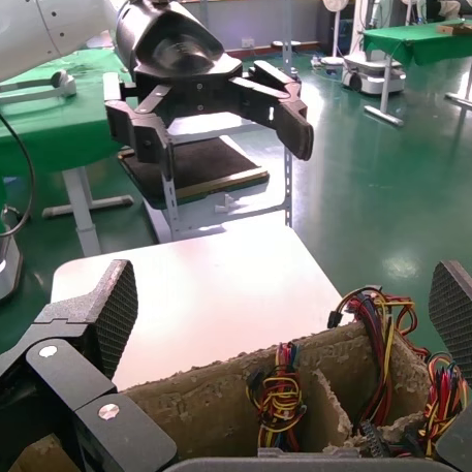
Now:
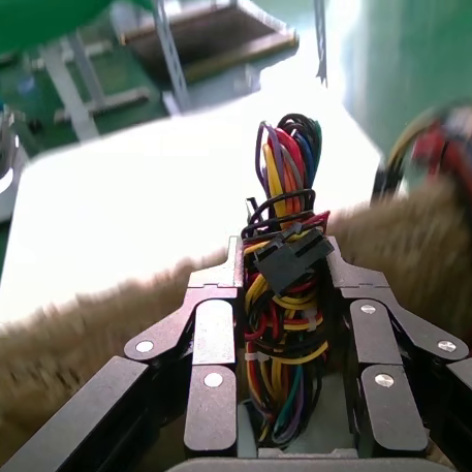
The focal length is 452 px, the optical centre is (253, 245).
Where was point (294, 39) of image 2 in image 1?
[266, 175]
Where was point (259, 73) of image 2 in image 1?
[236, 201]
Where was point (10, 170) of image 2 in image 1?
[4, 261]
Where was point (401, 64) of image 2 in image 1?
[350, 196]
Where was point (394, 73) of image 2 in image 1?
[344, 203]
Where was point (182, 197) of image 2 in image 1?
[186, 304]
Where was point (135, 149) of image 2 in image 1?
[148, 263]
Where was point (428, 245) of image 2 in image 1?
[352, 351]
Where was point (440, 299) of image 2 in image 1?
[359, 379]
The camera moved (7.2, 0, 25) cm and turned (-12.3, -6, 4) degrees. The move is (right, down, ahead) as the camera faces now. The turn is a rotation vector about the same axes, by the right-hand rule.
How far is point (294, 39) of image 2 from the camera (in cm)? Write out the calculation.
Same point in image 1: (266, 175)
Lens distortion: small
Without the rotation = (266, 175) rotated by (12.3, 6, -4) degrees = (307, 67)
Disparity in y = 67 − 39 = 28 px
Pixels from centre = 67 − 245 = -178 px
Depth = (focal length × move down − pixels from centre × move ahead) ÷ disparity = (452 × 0 − (-178) × 25) ÷ 28 = (0 − (-4450)) ÷ 28 = 4450 ÷ 28 = 158.9 cm
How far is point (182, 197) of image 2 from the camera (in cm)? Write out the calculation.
Same point in image 1: (186, 304)
Lens distortion: small
Without the rotation = (186, 304) rotated by (12.3, 6, -4) degrees = (235, 209)
Disparity in x = 235 − 182 = 53 px
Pixels from centre = 235 − 253 = -18 px
Depth = (focal length × move right − pixels from centre × move ahead) ÷ disparity = (452 × 7.2 − (-18) × 25) ÷ 53 = (3254.4 − (-450)) ÷ 53 = 3704.4 ÷ 53 = 69.9 cm
